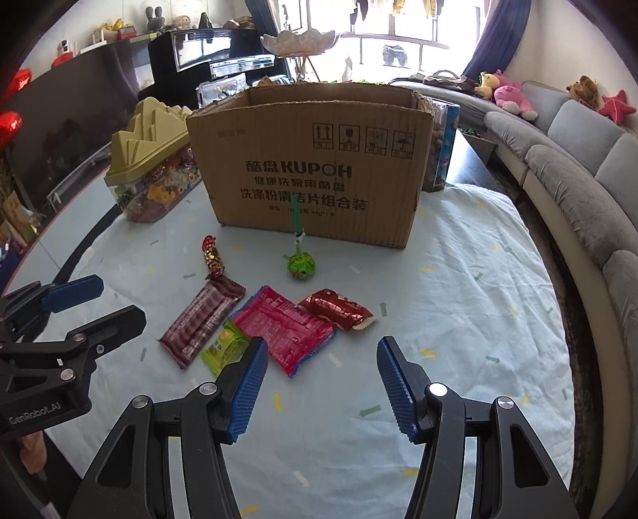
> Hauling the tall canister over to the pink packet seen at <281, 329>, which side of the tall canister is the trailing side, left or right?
right
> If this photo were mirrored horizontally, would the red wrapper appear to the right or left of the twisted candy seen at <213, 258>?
left
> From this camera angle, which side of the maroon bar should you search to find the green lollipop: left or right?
right
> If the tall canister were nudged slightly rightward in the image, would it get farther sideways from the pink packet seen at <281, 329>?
yes
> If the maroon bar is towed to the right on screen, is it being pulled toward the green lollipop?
yes
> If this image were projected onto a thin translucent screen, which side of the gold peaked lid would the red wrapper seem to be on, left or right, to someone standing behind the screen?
left
